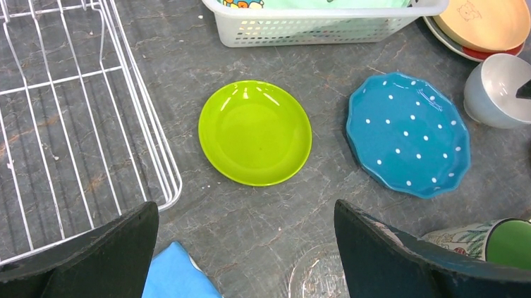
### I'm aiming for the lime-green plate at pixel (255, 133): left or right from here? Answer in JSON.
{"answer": "right"}

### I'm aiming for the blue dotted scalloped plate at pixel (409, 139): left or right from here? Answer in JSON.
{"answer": "right"}

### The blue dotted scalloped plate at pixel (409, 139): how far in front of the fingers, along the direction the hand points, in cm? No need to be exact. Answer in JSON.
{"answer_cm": 24}

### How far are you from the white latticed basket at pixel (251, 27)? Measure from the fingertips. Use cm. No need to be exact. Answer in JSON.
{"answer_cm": 31}

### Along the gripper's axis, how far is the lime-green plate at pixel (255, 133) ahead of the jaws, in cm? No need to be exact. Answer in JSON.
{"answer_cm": 22}

